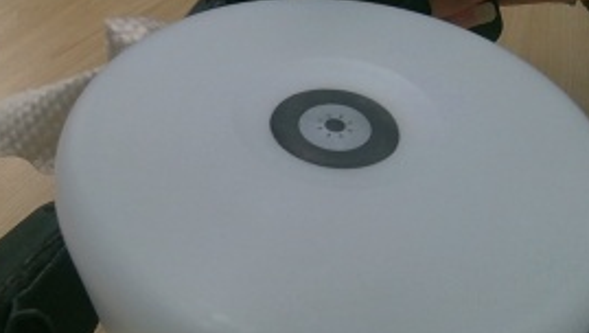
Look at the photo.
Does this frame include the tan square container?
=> no
